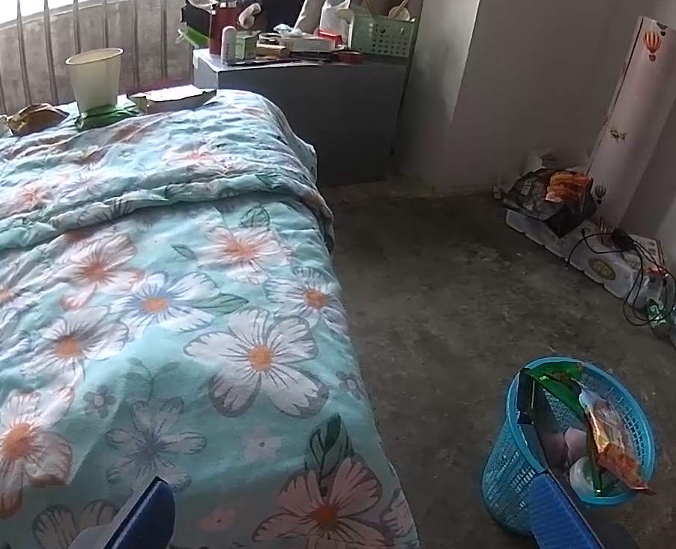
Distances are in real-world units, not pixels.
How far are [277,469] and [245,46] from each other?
1213mm

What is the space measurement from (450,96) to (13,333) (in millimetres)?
1340

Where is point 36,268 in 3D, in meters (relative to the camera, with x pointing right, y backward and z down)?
(-0.220, -0.286, -0.014)

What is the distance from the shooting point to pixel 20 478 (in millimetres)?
163

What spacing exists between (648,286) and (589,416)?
87.2 centimetres

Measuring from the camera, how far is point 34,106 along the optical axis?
19.39 inches

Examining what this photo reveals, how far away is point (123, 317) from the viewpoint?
0.250 metres

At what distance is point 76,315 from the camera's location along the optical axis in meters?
0.250

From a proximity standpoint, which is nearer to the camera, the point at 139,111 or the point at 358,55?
the point at 139,111

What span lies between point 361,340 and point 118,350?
73.9cm

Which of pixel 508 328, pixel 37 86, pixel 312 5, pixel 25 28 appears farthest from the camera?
pixel 37 86

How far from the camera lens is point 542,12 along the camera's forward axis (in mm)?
1173

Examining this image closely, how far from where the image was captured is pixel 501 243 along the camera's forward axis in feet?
4.309

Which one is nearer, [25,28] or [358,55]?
[358,55]

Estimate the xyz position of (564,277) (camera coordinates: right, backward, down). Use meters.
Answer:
(0.651, -1.221, -0.011)

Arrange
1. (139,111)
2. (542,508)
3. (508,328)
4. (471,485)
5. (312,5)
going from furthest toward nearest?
(312,5) → (508,328) → (471,485) → (139,111) → (542,508)

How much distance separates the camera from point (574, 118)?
4.922 ft

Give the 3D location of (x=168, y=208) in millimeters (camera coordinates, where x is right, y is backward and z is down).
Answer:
(-134, -349, -56)

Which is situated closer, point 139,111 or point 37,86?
point 139,111

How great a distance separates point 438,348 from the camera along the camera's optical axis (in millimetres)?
944

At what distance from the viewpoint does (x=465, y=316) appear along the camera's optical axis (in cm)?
103.5

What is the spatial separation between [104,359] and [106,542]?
16.7 cm

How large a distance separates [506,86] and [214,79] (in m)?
0.867
